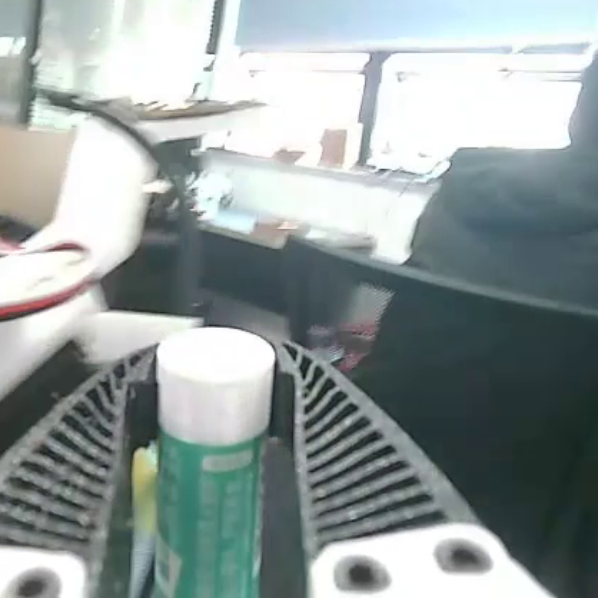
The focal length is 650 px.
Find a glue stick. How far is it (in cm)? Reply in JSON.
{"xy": [213, 372], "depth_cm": 11.6}
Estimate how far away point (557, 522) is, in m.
0.702
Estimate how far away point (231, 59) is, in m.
2.725
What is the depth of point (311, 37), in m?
2.478
